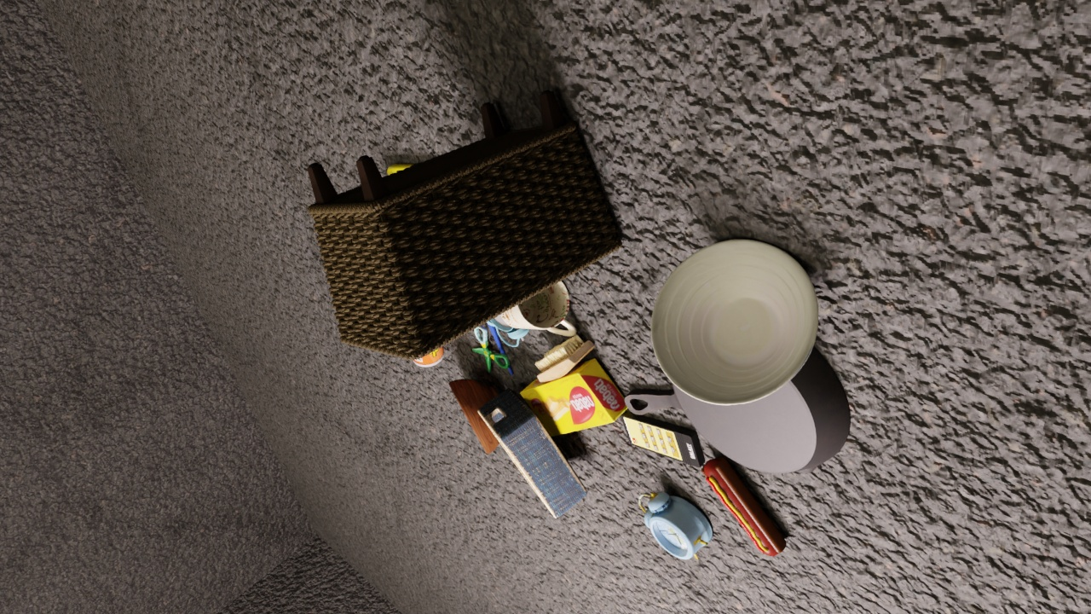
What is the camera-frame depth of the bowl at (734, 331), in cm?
82.5
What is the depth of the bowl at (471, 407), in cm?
142.0
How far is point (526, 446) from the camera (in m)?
1.276
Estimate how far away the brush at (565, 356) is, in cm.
116.4
